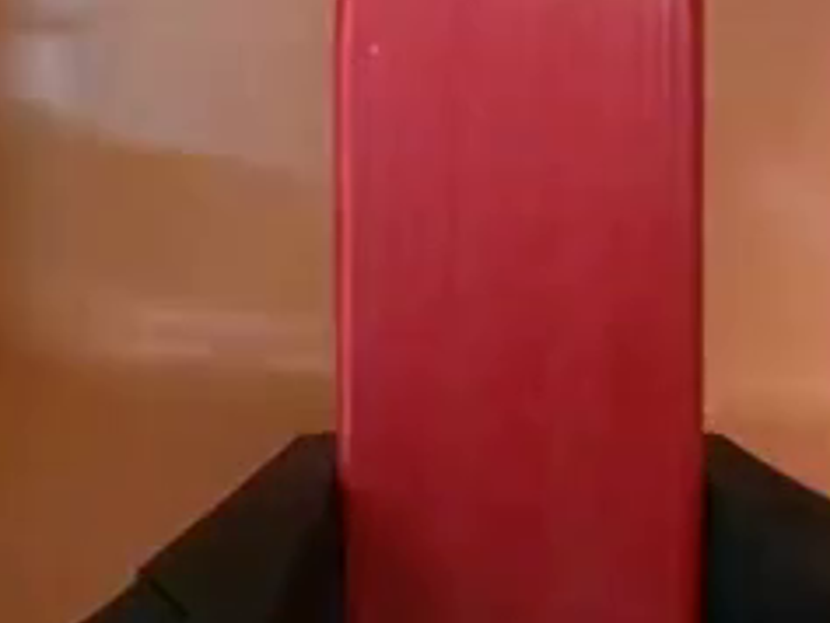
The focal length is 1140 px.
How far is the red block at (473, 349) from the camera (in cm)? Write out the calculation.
Physical size ≈ 2.7 cm
Edge pixels: (341, 349), (698, 349)
Size in the image = 698 - 341 = 357 px
Distance = focal length × physical size / size in the image = 1140 × 2.7 / 357 = 8.6 cm
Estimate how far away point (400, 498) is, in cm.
8.6
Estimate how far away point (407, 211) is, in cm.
8.5
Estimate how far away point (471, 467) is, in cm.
8.6
